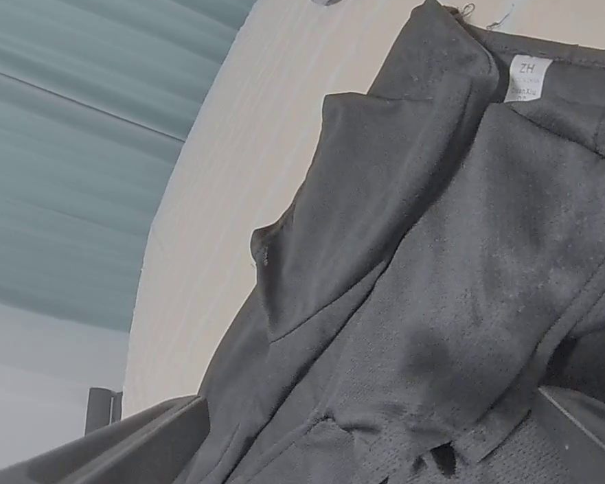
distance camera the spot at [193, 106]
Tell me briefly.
Looks like 160.5 cm.
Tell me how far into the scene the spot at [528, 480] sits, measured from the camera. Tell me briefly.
The camera is 7.7 cm from the spot at [528, 480].
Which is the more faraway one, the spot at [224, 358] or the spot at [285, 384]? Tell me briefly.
The spot at [224, 358] is further.
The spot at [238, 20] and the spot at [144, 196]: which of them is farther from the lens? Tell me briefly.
Looks like the spot at [144, 196].
